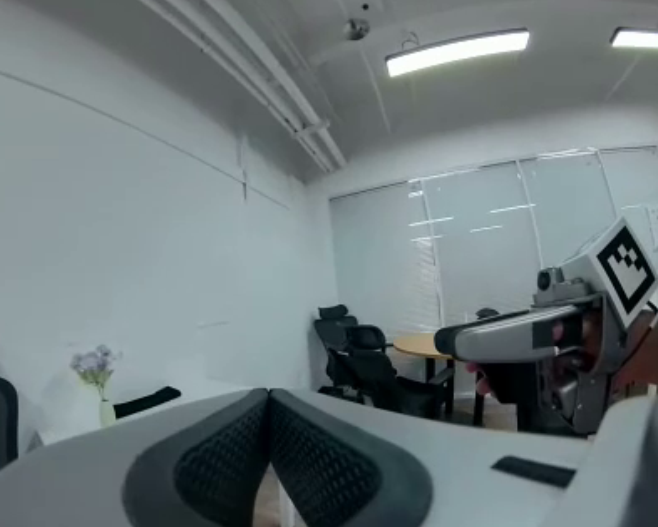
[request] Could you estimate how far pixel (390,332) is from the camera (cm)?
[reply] 271.1 cm.
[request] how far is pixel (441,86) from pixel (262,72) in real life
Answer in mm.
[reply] 2350 mm.
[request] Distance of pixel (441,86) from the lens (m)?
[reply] 2.687 m.
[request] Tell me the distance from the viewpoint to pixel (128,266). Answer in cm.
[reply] 86.8 cm.
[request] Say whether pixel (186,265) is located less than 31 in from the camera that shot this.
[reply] No.
